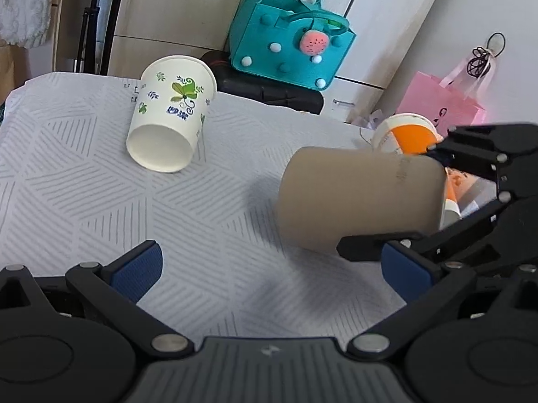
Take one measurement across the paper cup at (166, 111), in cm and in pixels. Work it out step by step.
Actual size: about 5.5 cm
Edge pixels: (137, 101), (203, 124)
Size in the image = sqrt((203 - 137)^2 + (124 - 101)^2) = 70 px
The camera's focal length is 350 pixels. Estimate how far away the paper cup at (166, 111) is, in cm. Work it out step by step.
Distance = focal length * actual size / size in the image = 350 * 5.5 / 70 = 27.5 cm
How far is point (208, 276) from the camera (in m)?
0.212
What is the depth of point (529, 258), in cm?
11.4
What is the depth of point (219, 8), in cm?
88.0
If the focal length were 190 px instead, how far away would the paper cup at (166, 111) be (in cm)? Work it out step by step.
Distance = focal length * actual size / size in the image = 190 * 5.5 / 70 = 14.9 cm
